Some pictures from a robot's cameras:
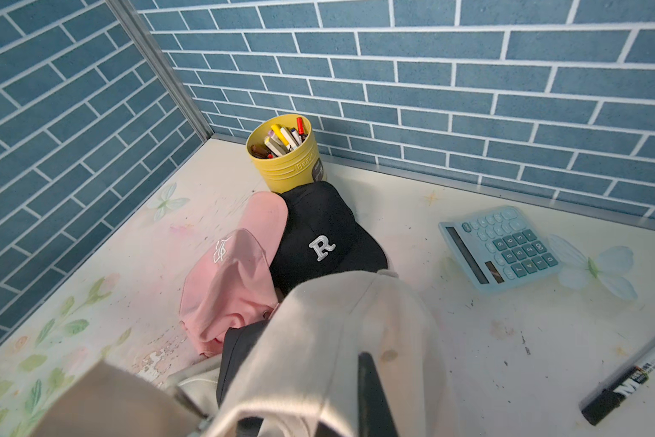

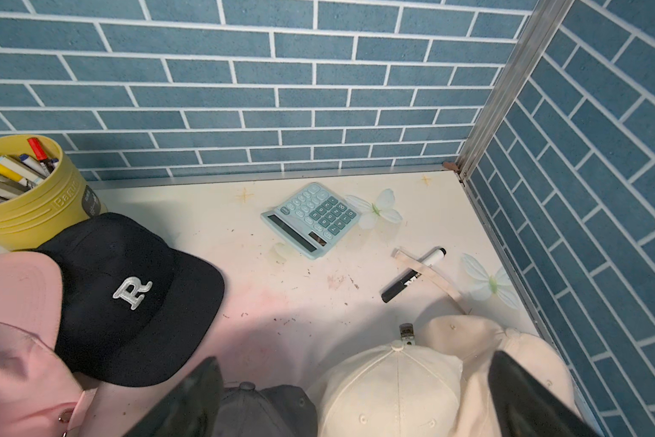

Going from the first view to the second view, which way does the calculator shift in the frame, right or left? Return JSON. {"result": "left"}
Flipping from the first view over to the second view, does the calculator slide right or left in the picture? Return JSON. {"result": "left"}
